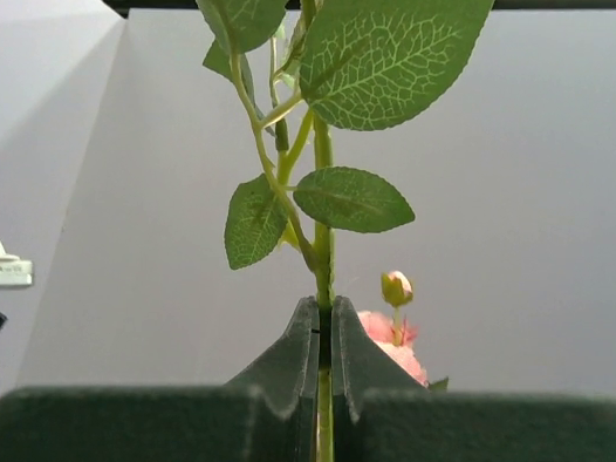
depth of point (x=479, y=312)
I need it in inches.
Roughly 22.7 inches.
depth of point (x=576, y=100)
I need it in inches.
Roughly 23.1 inches.
depth of point (x=237, y=303)
I need it in inches.
Roughly 28.6 inches.
depth of point (x=4, y=61)
I need it in inches.
Roughly 30.6 inches.
depth of point (x=562, y=110)
I need it in inches.
Roughly 23.3 inches.
depth of point (x=558, y=382)
I need it in inches.
Roughly 20.6 inches.
How far away does point (x=528, y=61) sit from the point where this was shot? I need it in inches.
The depth is 24.5 inches.
Could you work out the distance between point (x=4, y=61) and point (x=237, y=303)? I need it in inches.
Just about 21.5 inches.
